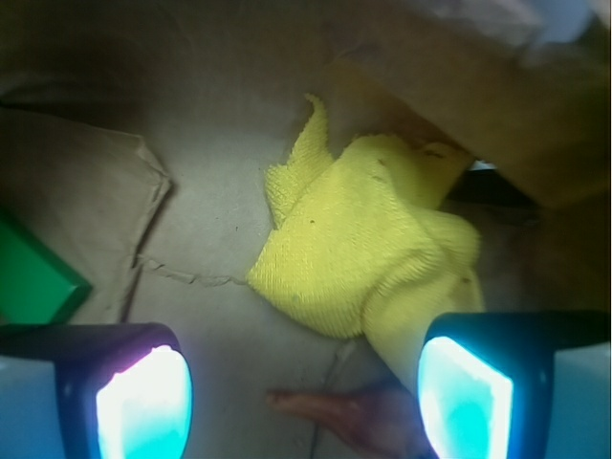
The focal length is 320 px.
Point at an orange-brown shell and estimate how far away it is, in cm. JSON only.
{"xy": [354, 416], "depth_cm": 13.5}
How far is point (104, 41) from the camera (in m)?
0.113
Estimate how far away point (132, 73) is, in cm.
13.2
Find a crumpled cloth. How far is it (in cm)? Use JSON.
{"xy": [368, 249], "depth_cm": 11.6}
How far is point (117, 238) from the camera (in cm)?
14.0
